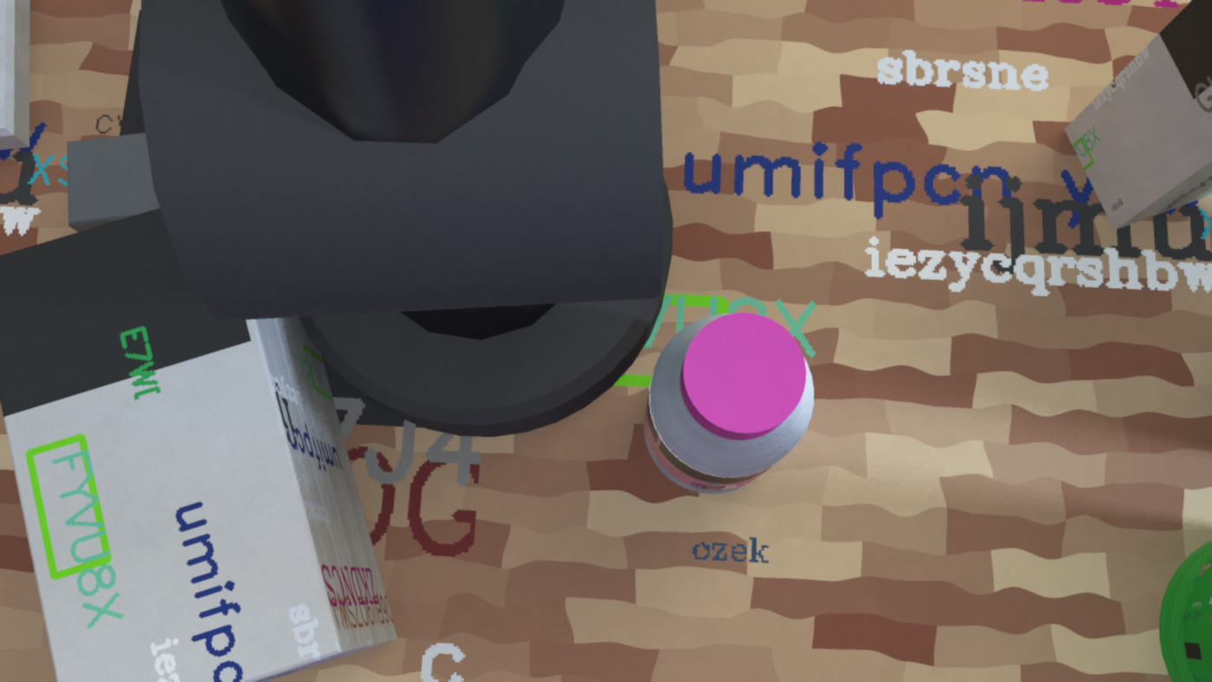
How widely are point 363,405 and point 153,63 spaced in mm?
166

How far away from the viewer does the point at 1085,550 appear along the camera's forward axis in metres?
0.347

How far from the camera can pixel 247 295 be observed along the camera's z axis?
236 millimetres

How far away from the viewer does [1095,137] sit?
0.361m

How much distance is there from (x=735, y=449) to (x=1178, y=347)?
0.581 ft

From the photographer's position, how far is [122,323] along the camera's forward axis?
0.288m

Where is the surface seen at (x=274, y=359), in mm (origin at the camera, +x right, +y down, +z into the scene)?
(-89, 5, 296)

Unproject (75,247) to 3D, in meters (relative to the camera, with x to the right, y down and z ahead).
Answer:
(-0.141, -0.025, 0.292)

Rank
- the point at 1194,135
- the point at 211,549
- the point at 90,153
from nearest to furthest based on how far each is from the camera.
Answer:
the point at 211,549, the point at 1194,135, the point at 90,153

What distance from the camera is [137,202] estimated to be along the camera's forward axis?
1.141 ft

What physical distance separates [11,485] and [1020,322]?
0.333m

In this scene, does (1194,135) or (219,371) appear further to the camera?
(1194,135)

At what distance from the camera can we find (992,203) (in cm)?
37.3

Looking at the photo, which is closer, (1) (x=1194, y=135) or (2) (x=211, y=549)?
(2) (x=211, y=549)

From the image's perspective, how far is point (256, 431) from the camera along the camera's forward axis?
28.1cm

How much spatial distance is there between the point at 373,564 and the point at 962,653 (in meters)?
0.185

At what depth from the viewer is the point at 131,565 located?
27.4 centimetres

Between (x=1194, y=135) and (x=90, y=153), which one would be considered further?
(x=90, y=153)

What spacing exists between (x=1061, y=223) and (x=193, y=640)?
11.72 inches

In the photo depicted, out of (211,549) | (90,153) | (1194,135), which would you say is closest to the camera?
(211,549)

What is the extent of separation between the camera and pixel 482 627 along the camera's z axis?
13.49 inches

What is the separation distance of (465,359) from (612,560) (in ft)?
0.264

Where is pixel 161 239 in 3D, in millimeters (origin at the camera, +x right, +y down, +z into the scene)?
(-119, -27, 293)
